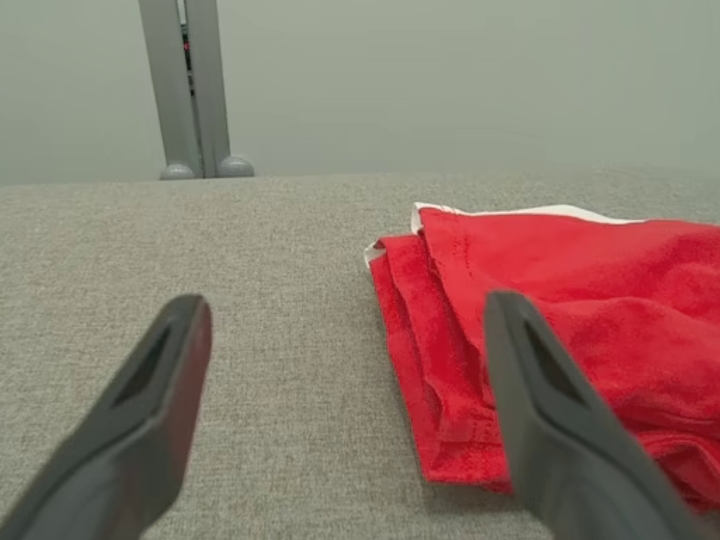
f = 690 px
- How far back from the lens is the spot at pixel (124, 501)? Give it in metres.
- around 0.076 m
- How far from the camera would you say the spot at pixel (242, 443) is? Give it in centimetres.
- around 23.1 cm
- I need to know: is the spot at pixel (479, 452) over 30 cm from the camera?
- no
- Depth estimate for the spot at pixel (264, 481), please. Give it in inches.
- around 8.7 in
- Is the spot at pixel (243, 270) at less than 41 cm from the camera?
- yes
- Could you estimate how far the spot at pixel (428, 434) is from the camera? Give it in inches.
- around 8.7 in
